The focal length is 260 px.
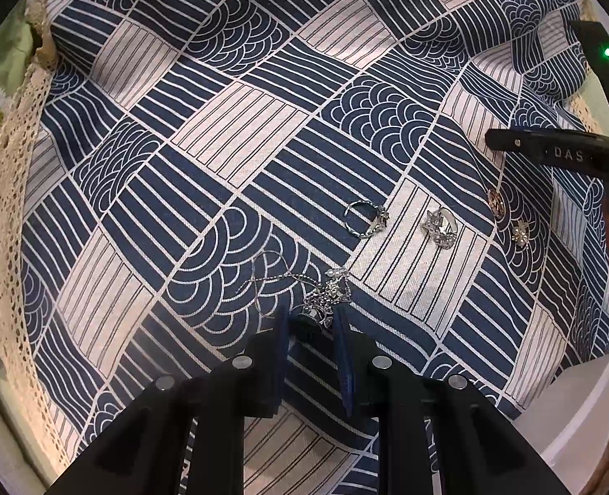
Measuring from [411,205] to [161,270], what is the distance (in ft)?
0.497

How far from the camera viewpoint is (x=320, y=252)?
0.135 m

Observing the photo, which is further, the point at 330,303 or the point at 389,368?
the point at 330,303

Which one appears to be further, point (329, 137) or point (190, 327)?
point (329, 137)

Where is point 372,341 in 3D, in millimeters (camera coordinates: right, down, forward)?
(26, 35, 89)

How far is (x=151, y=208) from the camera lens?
137mm

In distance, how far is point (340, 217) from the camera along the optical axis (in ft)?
0.459

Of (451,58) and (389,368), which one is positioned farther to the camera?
(451,58)

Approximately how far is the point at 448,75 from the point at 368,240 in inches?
8.04

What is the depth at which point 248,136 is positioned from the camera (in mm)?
152

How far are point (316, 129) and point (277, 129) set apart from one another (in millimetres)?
25

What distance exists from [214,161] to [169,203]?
3.8 centimetres

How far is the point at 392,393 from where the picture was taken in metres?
0.059

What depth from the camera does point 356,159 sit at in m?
0.150

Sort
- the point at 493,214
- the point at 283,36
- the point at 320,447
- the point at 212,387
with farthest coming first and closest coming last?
the point at 283,36, the point at 493,214, the point at 320,447, the point at 212,387

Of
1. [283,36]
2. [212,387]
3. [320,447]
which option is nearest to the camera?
[212,387]

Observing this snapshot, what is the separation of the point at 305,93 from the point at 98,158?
17.5 centimetres

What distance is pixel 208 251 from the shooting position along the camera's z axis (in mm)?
132

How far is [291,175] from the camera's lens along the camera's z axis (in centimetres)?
14.6

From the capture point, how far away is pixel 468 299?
130 millimetres

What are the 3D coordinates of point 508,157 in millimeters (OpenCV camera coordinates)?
(181, -81, 162)

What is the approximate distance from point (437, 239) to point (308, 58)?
180 millimetres

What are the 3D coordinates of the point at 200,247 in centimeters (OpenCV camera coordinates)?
(-5.7, 0.0, 13.2)
